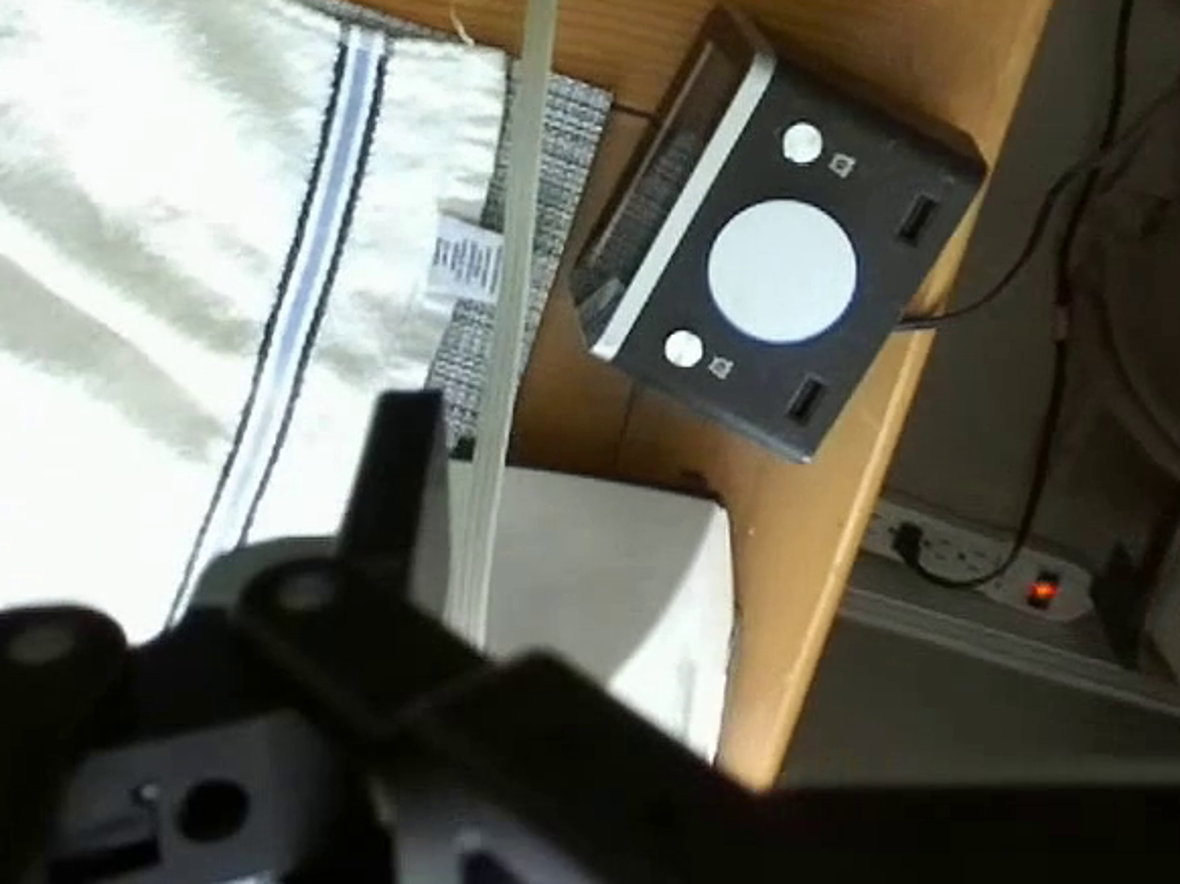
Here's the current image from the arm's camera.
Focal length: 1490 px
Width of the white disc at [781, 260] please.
3.9 cm
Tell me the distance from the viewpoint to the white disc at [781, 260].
39.8 cm
